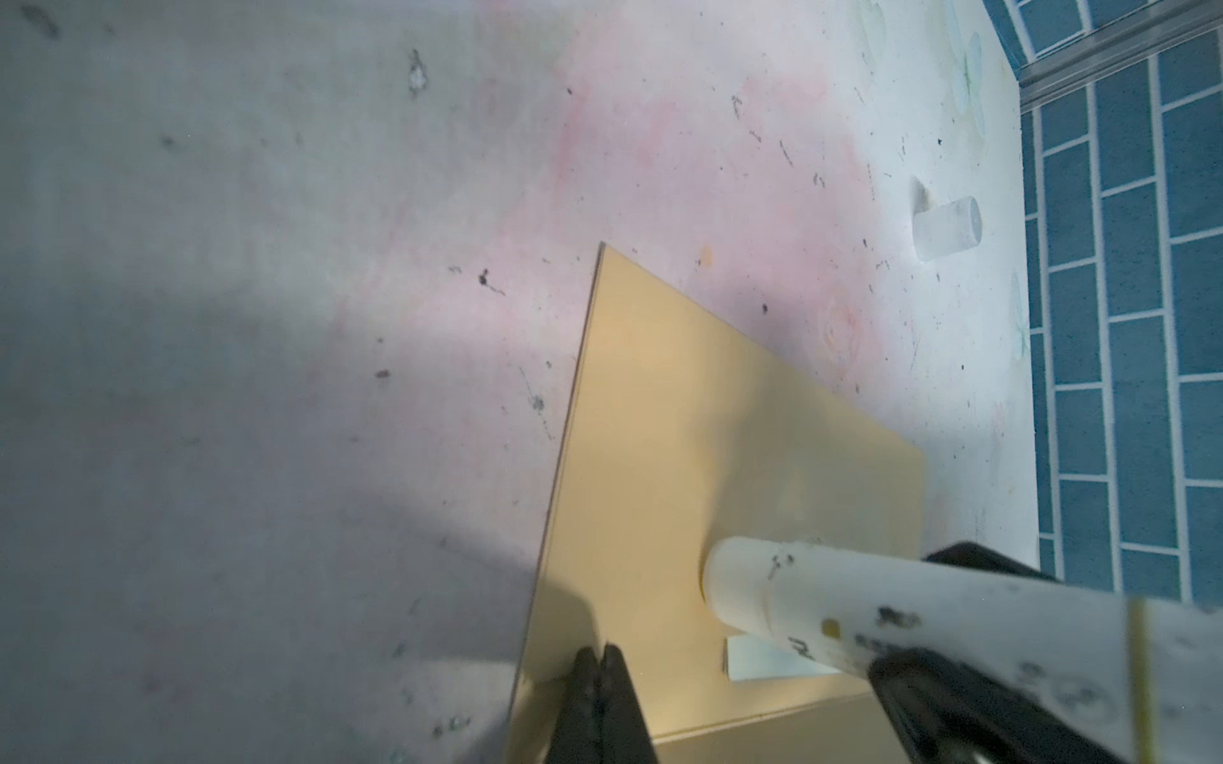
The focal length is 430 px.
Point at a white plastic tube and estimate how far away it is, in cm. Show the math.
Location: (944, 226)
Edge pixels: (940, 206), (954, 252)
Span in the image = √((954 − 940)² + (252 − 206)²) = 48 px
Actual span ≈ 2.5 cm
Distance = focal length × actual span ÷ span in the image = 430 × 2.5 ÷ 48 = 22.4 cm
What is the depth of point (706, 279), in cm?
13.0
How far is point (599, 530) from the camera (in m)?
0.10
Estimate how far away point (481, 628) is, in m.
0.09
